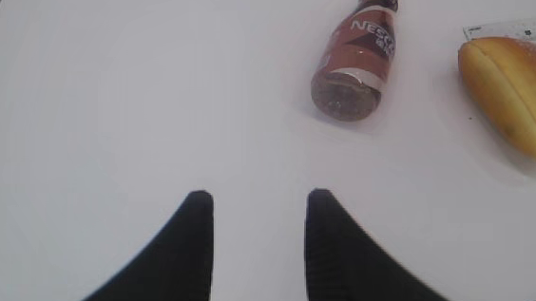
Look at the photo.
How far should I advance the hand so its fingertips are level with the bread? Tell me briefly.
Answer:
Roughly 0.253 meters.
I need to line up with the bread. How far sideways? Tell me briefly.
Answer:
Best guess: 0.197 meters right.
